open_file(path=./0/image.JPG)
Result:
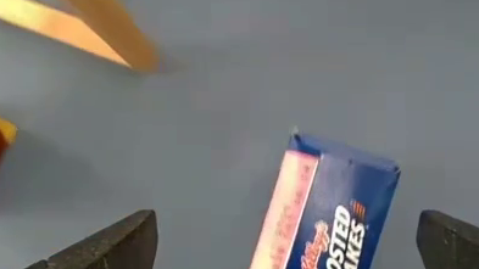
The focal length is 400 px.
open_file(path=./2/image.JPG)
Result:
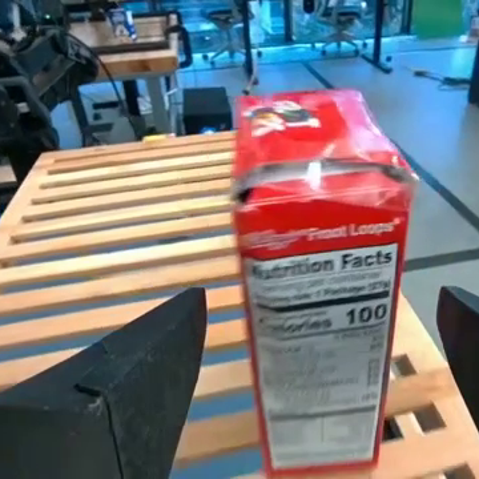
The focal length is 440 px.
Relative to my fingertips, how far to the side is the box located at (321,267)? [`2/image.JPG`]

Left by 0.004 m

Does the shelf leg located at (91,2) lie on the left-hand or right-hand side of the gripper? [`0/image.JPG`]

Left

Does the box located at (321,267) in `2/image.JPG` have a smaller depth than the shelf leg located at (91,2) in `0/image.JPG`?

Yes

